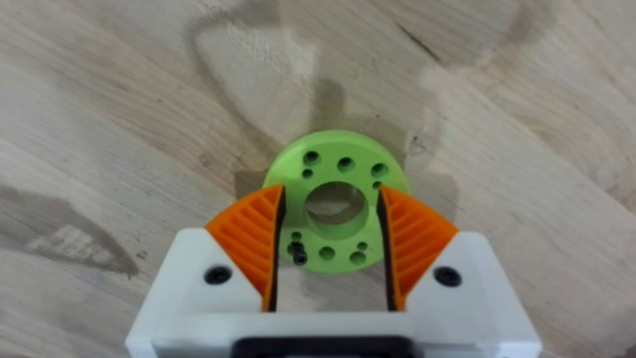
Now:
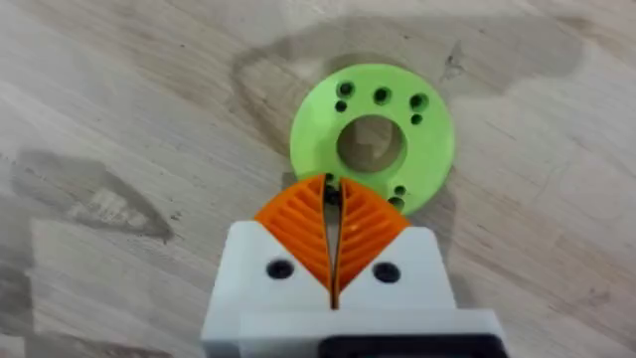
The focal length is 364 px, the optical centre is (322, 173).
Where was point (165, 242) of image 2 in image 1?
[129, 277]
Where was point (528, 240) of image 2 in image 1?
hidden
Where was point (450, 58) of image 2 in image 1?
[415, 138]
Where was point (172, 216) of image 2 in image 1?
[138, 254]
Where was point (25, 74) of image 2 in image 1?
out of view
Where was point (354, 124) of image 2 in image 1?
[320, 189]
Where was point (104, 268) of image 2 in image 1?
[65, 298]
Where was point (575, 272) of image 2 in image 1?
hidden
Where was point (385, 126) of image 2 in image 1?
[348, 191]
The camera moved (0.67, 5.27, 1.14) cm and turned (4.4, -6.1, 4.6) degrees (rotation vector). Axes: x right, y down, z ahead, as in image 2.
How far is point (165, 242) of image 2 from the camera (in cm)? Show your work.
Same point in image 1: (129, 277)
Lens distortion: small
Without the rotation = (129, 277) rotated by (-4.4, 6.1, -4.6) degrees = (182, 316)
Parallax in y = 316 − 242 = 74 px
Pixels from centre = 316 − 173 = 143 px
Depth = (focal length × move down − pixels from centre × move ahead) / parallax = (364 × 5.27 − 143 × 1.14) / 74 = (1918.28 − 163.02) / 74 = 1755.26 / 74 = 23.7 cm
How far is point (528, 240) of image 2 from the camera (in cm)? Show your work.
Same point in image 1: hidden, so can't triangulate
Estimated depth ≈ 22.4 cm
